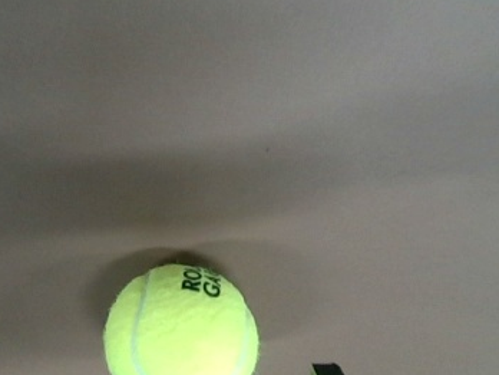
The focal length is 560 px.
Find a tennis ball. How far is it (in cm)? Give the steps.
Position in the image: (178, 329)
Endpoints: (103, 342), (257, 342)
Apparent size = 257 - 103 = 154 px
Real size: about 6.7 cm
Distance from the camera = focal length * real size / apparent size = 560 * 6.7 / 154 = 24.4 cm
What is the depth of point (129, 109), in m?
0.231
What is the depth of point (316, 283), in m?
0.278
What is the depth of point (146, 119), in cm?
23.3
